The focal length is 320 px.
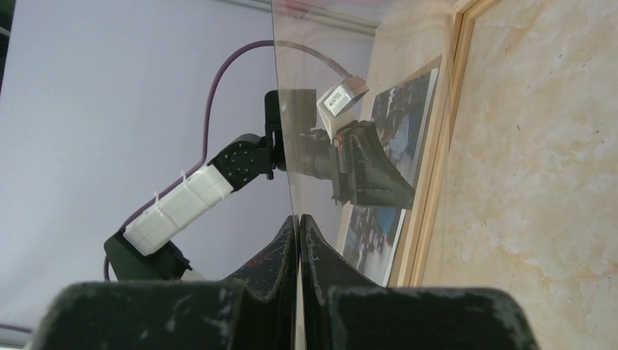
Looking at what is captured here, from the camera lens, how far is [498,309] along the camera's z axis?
0.032 meters

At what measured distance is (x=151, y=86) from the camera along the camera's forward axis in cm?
83.6

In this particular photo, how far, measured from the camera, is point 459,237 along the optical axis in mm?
306

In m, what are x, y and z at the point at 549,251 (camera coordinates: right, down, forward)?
(0.159, 0.049, 0.206)

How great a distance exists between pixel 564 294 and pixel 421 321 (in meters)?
0.223

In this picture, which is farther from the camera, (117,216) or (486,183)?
(117,216)

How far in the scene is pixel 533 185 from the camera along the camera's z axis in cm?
22.9

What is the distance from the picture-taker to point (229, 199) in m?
0.865

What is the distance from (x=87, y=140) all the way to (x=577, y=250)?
0.996 m

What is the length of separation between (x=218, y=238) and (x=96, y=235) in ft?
1.060

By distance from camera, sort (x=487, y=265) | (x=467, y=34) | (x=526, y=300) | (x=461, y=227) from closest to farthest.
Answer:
(x=526, y=300)
(x=487, y=265)
(x=461, y=227)
(x=467, y=34)

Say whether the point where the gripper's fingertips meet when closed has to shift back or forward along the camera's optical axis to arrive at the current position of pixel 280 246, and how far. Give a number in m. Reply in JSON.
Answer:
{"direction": "back", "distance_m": 0.048}

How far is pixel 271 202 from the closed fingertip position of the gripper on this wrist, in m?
0.735

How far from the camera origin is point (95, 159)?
2.726ft

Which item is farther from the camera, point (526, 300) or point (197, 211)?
point (197, 211)

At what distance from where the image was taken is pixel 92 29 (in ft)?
2.670

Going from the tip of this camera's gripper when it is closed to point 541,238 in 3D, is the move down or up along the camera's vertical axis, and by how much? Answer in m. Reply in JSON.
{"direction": "down", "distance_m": 0.021}

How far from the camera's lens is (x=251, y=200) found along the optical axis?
0.871 metres

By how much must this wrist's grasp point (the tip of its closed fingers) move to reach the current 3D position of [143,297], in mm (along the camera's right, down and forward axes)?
(-13, -8, -117)

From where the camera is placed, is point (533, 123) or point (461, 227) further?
point (461, 227)

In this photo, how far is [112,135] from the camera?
832 mm

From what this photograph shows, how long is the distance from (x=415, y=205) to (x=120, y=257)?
1.383ft

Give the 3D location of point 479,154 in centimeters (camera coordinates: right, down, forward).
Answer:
(16.3, -2.1, 30.0)

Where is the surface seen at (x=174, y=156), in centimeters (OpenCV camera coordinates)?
(-36.4, -5.6, 84.9)

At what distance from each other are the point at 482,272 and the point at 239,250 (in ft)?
2.323

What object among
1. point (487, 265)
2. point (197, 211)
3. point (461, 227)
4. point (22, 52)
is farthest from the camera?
point (22, 52)
